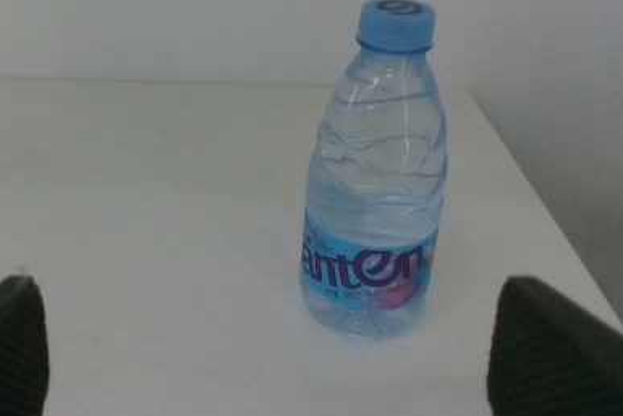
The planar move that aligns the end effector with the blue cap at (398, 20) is 6.2 cm to the right and 1.0 cm up.
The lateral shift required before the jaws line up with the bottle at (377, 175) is 5.9 cm to the right.
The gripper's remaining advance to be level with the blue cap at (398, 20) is 20.2 cm.
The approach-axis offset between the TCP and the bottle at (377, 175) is 20.3 cm.
